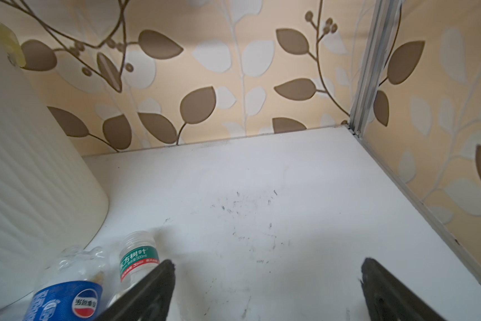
TCP lateral offset to the bottle at column 65, row 302: 20.4 cm to the left
the white ribbed bin at column 50, row 198 side relative to gripper (left/right): left
Hand cam up/down from the tool axis for the bottle at column 65, row 302: down
depth reading for the bottle at column 65, row 302: 19.0 cm
